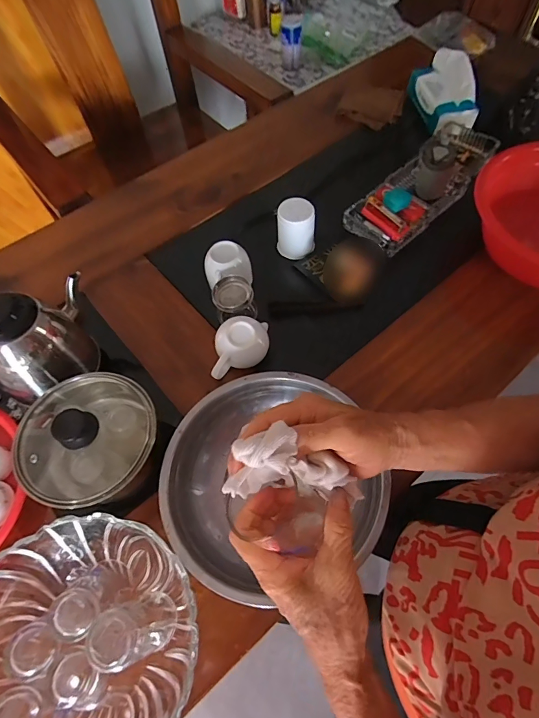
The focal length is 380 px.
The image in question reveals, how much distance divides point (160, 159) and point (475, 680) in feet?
5.515

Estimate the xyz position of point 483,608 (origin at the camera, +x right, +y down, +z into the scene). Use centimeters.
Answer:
(16.8, 19.6, 27.9)

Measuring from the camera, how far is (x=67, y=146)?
142.0 centimetres

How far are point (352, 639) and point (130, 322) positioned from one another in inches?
22.08

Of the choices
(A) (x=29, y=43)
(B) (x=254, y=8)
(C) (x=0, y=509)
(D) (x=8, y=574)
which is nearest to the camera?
(D) (x=8, y=574)

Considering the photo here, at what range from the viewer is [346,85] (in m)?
0.874

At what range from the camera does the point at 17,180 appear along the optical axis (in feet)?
4.637

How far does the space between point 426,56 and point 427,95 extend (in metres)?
0.215

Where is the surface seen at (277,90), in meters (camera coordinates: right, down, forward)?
(0.026, -0.704, 1.046)

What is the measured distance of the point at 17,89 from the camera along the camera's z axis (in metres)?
1.266

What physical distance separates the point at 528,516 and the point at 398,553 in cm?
17.5

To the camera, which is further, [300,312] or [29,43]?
[29,43]

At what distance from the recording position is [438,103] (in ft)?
2.647

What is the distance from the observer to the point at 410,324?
607 millimetres

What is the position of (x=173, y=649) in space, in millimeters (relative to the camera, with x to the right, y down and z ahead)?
(-96, 298, 380)

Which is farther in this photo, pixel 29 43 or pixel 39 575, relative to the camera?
pixel 29 43

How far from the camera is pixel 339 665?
0.740 ft

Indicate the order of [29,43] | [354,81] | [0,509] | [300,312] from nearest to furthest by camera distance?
[0,509] < [300,312] < [354,81] < [29,43]

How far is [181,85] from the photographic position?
1.377m

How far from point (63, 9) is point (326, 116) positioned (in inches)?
30.85

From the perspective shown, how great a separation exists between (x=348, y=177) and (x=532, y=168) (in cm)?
34.0

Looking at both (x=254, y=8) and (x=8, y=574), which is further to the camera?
(x=254, y=8)

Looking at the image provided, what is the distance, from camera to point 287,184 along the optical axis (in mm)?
795
